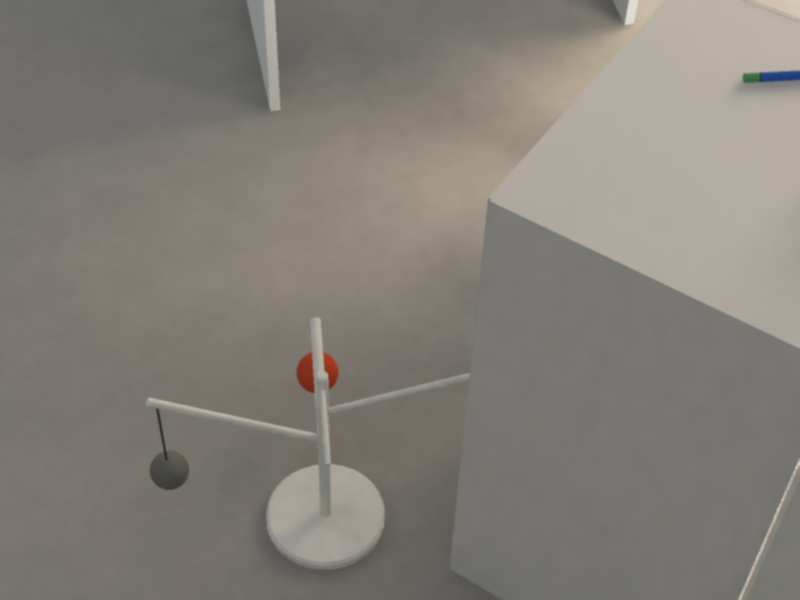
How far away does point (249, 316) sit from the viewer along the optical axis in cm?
167.9

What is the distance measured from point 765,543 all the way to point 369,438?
1.826ft

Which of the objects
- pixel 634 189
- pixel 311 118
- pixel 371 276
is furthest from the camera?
pixel 311 118

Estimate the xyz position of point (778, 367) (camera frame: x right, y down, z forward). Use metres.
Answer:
(0.270, 0.048, 0.977)

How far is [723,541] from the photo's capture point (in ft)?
3.77

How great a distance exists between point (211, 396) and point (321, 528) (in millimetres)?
229

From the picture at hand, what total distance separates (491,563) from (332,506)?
0.19 m

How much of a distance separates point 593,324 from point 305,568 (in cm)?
53.4

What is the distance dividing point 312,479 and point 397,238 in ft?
1.29

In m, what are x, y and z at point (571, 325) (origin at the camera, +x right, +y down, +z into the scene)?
(0.135, 0.020, 1.079)

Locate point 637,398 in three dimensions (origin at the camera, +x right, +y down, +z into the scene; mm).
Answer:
(189, 78, 1091)

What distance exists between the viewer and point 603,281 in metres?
1.02

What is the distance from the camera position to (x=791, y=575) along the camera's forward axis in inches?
44.27

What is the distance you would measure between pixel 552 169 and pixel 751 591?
0.40 metres

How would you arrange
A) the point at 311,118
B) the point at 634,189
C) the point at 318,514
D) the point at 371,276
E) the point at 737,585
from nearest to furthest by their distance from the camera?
1. the point at 634,189
2. the point at 737,585
3. the point at 318,514
4. the point at 371,276
5. the point at 311,118

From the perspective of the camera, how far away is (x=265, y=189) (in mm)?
1824

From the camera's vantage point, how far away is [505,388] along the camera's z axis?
118.6 centimetres

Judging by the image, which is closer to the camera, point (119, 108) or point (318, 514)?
point (318, 514)

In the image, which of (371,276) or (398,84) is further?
(398,84)

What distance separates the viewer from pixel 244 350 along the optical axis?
1.64m

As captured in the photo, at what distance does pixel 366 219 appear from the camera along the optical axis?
1792 millimetres

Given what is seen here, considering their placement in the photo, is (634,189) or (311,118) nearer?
(634,189)

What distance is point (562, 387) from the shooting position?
44.81 inches
